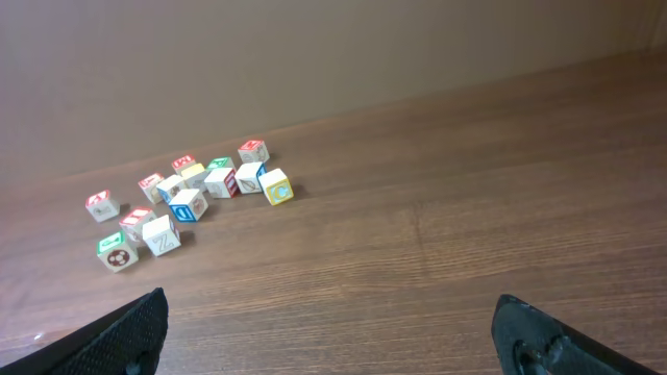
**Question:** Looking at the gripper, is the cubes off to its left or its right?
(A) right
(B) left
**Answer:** (B)

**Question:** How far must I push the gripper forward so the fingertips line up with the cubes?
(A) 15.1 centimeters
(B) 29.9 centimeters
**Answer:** (B)

